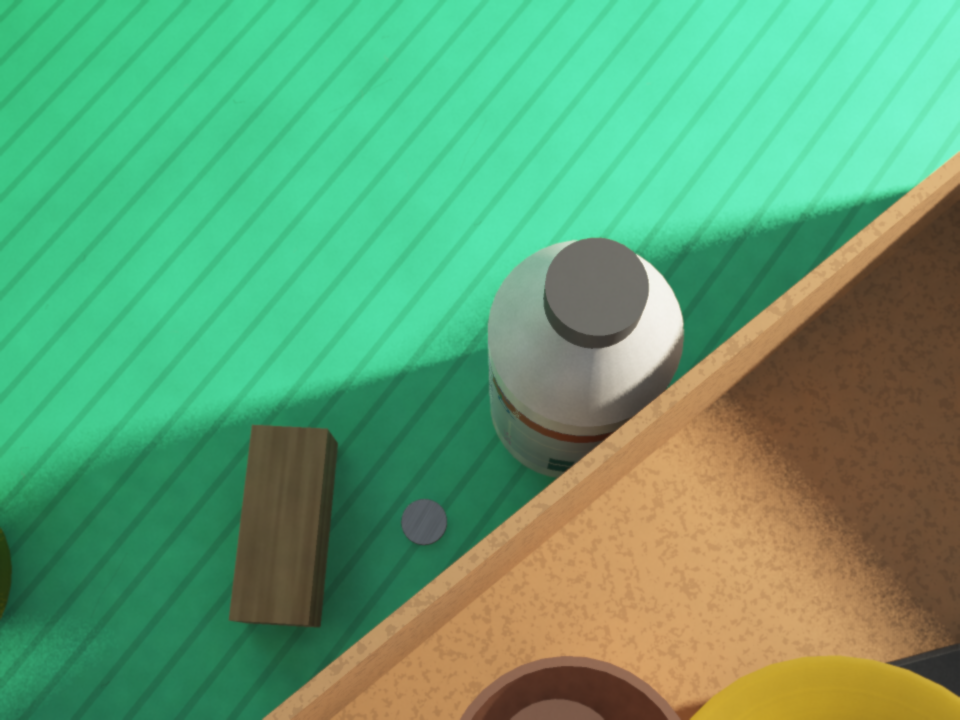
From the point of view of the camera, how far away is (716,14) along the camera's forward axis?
0.489 metres

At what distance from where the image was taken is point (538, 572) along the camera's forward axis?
1.368 ft

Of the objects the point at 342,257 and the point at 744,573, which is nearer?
the point at 744,573

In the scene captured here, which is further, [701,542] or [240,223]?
[240,223]

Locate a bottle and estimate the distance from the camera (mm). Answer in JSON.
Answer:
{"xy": [578, 349], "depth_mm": 317}

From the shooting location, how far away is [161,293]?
45.5cm

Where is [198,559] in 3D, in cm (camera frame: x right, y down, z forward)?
(-11.3, 8.0, 42.4)

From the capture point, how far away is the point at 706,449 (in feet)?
1.409

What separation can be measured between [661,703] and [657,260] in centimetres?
19.8

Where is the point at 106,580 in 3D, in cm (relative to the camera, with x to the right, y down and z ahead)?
(-14.9, 8.8, 42.2)

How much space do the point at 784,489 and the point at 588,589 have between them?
0.089 m

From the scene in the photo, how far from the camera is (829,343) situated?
44.1 cm

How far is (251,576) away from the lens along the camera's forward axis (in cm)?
39.4

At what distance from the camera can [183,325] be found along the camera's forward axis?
0.451 metres

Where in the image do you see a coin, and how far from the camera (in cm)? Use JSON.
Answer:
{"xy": [424, 522], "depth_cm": 42.4}

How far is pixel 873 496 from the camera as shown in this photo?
42.3 cm

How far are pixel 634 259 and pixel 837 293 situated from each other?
140mm

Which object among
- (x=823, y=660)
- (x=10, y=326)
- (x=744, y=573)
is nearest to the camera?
(x=823, y=660)

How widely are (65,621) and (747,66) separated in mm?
375
